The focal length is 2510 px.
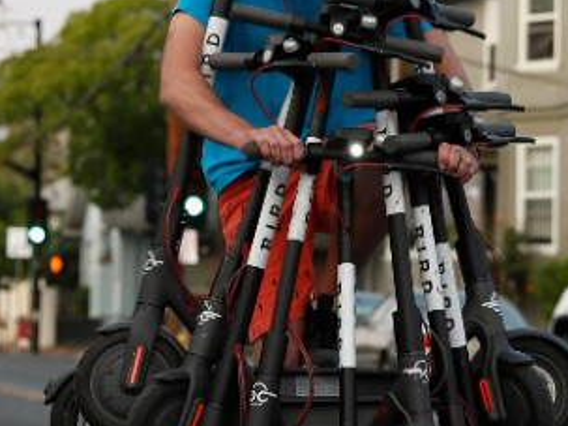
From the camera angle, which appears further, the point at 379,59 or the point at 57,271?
the point at 57,271

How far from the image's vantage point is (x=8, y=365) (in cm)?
4720

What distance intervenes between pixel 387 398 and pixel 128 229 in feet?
241

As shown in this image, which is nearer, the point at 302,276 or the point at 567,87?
the point at 302,276

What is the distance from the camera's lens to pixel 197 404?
587cm

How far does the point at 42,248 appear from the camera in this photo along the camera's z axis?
56.3 meters

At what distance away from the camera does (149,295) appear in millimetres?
6138

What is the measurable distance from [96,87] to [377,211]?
5787 cm

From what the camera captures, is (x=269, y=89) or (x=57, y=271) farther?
(x=57, y=271)

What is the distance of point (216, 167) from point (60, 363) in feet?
145

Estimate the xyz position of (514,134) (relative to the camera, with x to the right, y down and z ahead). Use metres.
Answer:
(0.56, -0.19, 6.16)

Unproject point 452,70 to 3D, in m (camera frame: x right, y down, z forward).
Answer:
(0.42, -0.36, 6.31)

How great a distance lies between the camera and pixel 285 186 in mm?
6046

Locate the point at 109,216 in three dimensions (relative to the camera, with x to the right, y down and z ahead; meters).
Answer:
(-5.38, 0.12, 77.46)

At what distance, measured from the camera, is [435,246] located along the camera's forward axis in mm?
6098

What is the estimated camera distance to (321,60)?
578 centimetres

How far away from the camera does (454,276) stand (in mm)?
6148

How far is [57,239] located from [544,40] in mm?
34175

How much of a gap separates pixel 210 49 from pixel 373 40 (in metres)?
0.44

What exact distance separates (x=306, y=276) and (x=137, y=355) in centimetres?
45

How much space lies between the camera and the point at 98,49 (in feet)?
223
